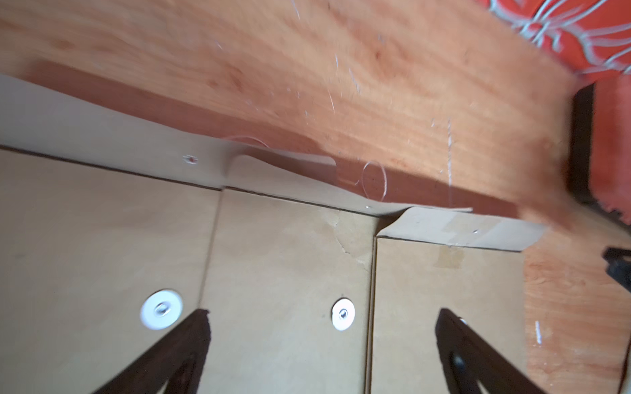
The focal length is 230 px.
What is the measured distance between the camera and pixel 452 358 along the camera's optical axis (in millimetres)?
83

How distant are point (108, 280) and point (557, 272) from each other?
1.719ft

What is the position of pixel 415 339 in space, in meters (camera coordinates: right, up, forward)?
(0.105, -0.139, 0.236)

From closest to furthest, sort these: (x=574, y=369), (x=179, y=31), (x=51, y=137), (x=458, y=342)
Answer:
(x=458, y=342), (x=51, y=137), (x=179, y=31), (x=574, y=369)

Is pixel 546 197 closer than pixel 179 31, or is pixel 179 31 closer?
pixel 179 31

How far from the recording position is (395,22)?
270 millimetres

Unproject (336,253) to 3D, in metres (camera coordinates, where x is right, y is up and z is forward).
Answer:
(0.020, -0.050, 0.216)

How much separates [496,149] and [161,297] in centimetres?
40.9

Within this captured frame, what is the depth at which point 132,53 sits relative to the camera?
0.18 m

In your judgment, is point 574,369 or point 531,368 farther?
point 574,369

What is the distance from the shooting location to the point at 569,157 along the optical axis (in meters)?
0.36

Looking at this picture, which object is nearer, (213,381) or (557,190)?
(213,381)

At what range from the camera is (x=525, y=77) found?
13.63 inches

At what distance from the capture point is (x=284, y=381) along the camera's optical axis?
7.46 inches

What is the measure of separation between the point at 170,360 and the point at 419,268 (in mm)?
234

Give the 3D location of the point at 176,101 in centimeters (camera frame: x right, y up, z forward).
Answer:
(-11.3, 7.3, 18.5)

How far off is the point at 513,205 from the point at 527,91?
0.592 ft

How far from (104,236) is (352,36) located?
0.28 metres

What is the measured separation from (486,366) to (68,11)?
307mm

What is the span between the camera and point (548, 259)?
1.048 ft

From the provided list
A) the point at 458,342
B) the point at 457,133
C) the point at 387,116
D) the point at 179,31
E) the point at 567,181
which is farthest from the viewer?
the point at 567,181

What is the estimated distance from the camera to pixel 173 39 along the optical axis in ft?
0.62

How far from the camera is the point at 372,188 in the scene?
0.775 ft
